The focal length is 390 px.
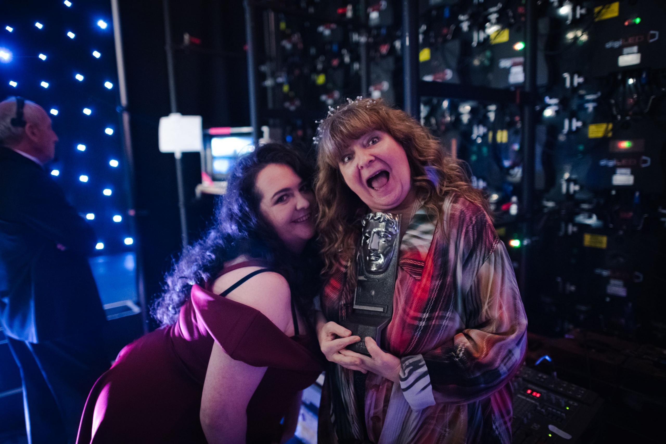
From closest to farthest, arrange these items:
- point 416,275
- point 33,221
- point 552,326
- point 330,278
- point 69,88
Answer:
point 416,275 < point 330,278 < point 33,221 < point 552,326 < point 69,88

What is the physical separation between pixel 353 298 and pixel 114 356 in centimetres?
339

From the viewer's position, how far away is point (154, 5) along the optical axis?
429 centimetres

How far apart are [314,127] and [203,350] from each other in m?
3.28

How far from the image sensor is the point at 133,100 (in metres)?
4.27

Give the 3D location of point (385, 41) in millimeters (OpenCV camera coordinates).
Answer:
(471, -1628, 3555)

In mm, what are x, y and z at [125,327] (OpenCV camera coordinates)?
(-1989, 1011, 3777)

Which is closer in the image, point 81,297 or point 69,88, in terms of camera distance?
point 81,297

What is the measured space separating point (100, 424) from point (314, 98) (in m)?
3.86

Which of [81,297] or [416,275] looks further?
[81,297]

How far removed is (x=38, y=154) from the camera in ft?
7.18

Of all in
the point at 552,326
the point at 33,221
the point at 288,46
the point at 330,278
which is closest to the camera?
the point at 330,278

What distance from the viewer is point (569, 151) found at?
8.66 ft

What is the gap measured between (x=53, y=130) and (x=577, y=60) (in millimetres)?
4174

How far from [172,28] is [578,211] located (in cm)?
441

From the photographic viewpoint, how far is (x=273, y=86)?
12.1ft

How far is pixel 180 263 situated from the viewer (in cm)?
144

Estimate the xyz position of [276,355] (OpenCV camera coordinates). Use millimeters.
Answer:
(-155, 367, 1085)

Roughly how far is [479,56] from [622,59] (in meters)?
0.92

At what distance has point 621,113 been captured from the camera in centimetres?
237

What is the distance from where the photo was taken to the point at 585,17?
245cm

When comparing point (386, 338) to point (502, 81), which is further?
point (502, 81)

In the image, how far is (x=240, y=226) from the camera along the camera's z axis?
130 cm
